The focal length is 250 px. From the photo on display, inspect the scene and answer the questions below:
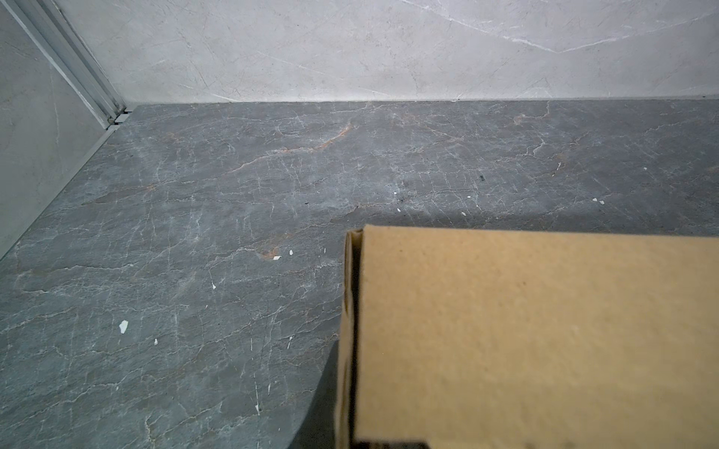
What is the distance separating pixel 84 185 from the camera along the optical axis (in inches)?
11.89

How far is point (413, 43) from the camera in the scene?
390mm

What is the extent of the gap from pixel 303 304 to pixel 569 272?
7.72 inches

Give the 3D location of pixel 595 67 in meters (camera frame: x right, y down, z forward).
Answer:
(0.402, -0.231, 0.427)

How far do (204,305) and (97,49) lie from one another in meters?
0.433

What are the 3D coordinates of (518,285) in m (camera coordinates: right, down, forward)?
(0.040, 0.017, 0.064)

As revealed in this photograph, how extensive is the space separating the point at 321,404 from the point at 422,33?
447mm

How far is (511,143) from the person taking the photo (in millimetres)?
357

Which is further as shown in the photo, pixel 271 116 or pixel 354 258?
pixel 271 116

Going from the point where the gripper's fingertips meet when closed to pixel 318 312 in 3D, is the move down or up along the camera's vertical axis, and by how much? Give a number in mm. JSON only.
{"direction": "down", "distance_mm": 29}

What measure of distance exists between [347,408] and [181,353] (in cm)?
20.0

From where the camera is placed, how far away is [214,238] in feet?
0.852

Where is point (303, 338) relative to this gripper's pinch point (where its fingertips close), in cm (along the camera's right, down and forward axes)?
(-4.5, 4.5, 11.1)

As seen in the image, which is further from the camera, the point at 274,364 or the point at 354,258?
the point at 274,364

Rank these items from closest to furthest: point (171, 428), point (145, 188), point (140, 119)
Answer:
point (171, 428), point (145, 188), point (140, 119)

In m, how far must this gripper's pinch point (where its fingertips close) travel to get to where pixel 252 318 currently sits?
0.153

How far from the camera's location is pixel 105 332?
20.7 cm

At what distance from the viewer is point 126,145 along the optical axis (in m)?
0.346

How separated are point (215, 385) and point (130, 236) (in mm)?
179

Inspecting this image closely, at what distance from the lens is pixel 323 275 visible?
0.237 m

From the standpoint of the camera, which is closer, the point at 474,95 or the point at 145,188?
the point at 145,188

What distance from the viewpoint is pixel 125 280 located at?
233 mm

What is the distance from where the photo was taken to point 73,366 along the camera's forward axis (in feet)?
0.630

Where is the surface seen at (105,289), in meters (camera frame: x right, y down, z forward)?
(-0.229, 0.065, 0.227)

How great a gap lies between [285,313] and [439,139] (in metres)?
0.289

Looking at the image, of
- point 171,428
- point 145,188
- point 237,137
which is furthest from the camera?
point 237,137

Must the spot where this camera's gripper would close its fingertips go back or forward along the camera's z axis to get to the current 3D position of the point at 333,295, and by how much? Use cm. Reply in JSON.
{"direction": "forward", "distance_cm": 13.3}
